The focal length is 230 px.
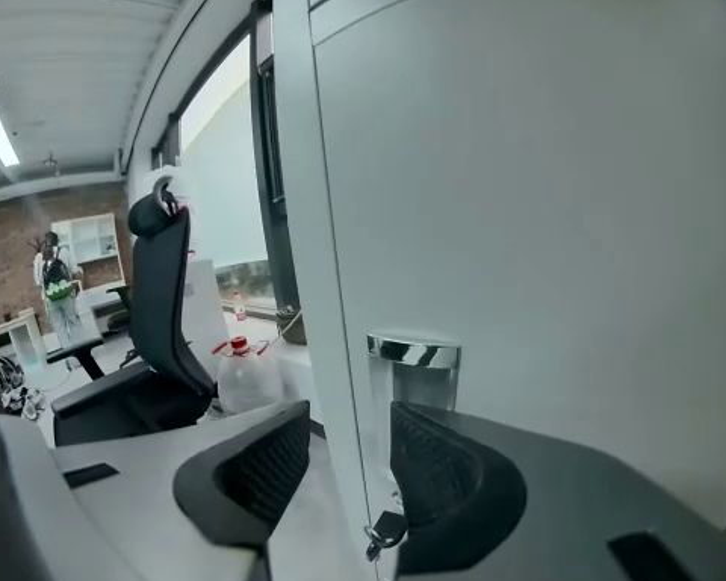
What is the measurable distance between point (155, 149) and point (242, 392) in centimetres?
380.0

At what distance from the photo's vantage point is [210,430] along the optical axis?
0.06m

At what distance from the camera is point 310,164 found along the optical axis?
0.337 feet

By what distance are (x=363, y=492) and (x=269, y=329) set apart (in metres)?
1.24

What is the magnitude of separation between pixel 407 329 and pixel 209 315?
118.7 centimetres

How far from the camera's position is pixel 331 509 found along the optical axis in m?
0.61

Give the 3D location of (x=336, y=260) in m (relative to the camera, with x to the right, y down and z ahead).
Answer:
(-0.013, -0.014, 0.109)

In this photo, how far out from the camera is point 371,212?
0.306ft

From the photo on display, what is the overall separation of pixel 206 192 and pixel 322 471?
7.134 ft

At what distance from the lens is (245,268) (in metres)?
1.56

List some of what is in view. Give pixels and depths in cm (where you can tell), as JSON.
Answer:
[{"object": "key", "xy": [383, 528]}, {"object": "closed locker door", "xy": [592, 217]}, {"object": "chrome handle", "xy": [410, 354], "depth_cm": 9.7}]

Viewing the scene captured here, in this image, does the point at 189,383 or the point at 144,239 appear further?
the point at 144,239

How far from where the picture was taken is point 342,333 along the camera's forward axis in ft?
0.39

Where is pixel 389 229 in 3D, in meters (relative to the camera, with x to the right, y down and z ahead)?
(0.011, -0.025, 0.091)

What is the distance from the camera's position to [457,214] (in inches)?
2.99

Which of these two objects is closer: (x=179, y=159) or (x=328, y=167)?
(x=328, y=167)

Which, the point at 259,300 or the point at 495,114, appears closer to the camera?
the point at 495,114

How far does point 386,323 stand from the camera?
0.336ft
